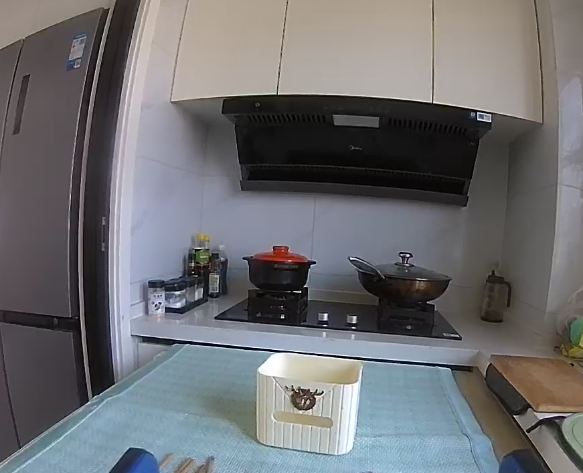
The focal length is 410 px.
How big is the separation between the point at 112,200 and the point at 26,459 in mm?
779

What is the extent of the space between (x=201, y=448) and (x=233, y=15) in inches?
54.11

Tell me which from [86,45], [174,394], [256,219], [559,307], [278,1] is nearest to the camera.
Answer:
[174,394]

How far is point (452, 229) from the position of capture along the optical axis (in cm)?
157.4

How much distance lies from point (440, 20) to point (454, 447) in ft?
4.251

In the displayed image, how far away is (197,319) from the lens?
1221 millimetres

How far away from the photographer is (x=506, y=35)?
3.841ft

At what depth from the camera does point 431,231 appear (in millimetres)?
1590

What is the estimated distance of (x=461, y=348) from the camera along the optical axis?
101.3 cm

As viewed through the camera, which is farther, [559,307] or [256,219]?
[256,219]

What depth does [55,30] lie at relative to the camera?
120.8 cm

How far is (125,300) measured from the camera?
3.795ft

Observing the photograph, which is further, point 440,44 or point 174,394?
point 440,44

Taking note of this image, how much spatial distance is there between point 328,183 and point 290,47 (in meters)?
0.542

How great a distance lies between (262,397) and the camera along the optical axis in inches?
23.88

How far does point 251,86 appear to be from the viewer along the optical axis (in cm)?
132.5

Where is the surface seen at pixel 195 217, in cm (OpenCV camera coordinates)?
(-39.8, -8.7, 168.6)

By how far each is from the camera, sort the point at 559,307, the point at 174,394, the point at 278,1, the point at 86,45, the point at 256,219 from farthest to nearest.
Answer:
the point at 256,219, the point at 278,1, the point at 86,45, the point at 559,307, the point at 174,394

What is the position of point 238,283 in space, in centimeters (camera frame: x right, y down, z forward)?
(-22.3, 19.4, 172.6)

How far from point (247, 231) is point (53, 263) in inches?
31.56

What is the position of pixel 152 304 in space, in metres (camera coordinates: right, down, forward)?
(-0.436, 0.196, 1.230)

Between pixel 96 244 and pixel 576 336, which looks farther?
pixel 96 244

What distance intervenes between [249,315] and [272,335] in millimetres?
207
